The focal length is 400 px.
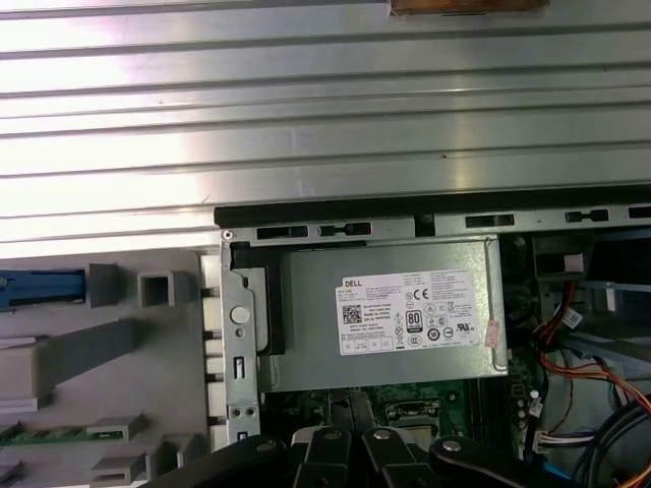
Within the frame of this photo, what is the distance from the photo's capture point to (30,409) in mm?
350

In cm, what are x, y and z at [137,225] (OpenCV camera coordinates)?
(-17.7, -2.2, 37.8)

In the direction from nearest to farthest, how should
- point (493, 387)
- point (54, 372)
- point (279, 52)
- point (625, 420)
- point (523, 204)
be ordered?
1. point (523, 204)
2. point (54, 372)
3. point (625, 420)
4. point (493, 387)
5. point (279, 52)

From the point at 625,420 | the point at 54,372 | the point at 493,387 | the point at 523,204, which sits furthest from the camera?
the point at 493,387

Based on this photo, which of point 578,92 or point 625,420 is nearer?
point 625,420

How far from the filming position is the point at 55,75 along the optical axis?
1.255ft

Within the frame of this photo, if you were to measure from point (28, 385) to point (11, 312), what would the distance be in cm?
18.0

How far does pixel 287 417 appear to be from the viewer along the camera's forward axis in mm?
352

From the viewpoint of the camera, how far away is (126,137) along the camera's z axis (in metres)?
0.382

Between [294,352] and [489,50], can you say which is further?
[489,50]

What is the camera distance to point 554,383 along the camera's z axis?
36.0 cm

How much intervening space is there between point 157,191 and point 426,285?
277mm

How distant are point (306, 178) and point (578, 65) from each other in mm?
291

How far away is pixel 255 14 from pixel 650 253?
1.258 feet

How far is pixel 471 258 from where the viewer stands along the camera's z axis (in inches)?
8.78

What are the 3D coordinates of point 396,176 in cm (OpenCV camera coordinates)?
(6.8, -6.9, 38.6)

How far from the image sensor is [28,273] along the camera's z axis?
27.4 centimetres

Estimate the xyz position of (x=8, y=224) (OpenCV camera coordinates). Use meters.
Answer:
(-0.300, -0.023, 0.376)

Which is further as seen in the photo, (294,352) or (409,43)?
(409,43)

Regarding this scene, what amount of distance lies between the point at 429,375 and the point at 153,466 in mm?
251

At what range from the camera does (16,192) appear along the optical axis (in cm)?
37.8

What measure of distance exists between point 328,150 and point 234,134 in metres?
0.091

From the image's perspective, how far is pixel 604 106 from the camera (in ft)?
1.284
